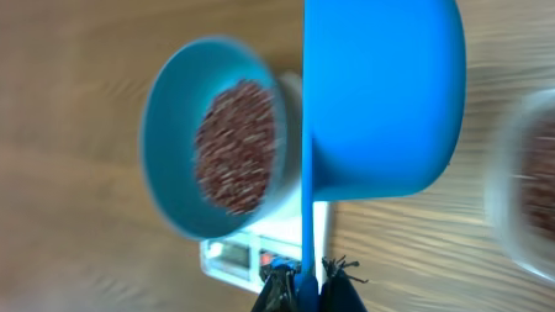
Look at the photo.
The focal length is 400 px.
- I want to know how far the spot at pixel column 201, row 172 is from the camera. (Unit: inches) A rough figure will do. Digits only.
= 16
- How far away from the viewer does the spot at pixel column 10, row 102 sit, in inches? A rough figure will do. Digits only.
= 32
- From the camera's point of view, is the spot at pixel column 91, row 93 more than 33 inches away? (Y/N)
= N.
